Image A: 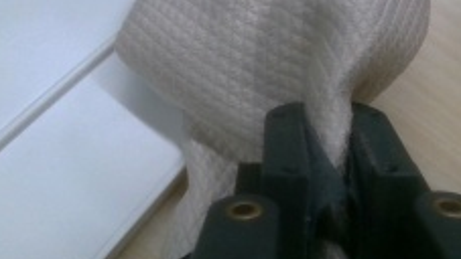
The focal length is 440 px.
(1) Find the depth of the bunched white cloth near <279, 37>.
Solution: 9.3 cm
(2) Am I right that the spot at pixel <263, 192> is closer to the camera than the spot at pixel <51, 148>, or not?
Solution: yes
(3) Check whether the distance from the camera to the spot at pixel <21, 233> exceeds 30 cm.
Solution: no
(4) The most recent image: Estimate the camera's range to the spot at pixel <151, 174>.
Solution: 11.6 cm
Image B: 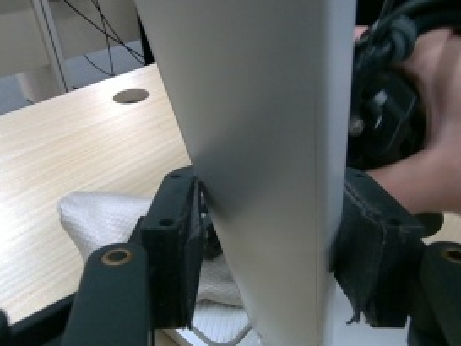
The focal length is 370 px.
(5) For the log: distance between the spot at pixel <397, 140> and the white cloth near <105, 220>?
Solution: 15.2 cm
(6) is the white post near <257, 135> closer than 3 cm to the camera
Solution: no
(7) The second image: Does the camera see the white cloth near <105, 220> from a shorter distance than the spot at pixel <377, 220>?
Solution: no
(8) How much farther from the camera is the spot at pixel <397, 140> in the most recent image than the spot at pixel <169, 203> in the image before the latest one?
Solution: 2.3 cm
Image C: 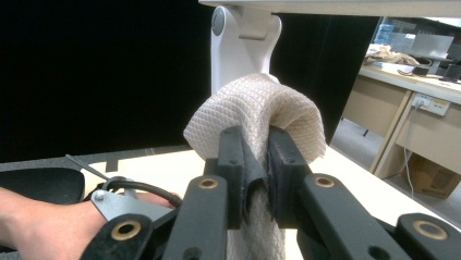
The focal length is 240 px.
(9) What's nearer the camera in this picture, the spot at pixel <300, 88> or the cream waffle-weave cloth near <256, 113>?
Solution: the cream waffle-weave cloth near <256, 113>
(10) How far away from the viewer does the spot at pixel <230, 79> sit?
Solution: 13.7 cm
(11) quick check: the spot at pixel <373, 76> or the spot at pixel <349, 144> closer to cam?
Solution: the spot at pixel <373, 76>
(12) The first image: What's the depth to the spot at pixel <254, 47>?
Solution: 9.5 cm
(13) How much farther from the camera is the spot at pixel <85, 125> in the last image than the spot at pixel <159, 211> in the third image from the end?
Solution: 68.4 cm
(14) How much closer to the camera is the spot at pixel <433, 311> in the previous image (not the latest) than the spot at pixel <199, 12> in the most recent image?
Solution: 73.9 cm
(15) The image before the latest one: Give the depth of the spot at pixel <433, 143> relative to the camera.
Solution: 13.8 cm
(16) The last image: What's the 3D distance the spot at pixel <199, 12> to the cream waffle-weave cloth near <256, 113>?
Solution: 82.1 cm
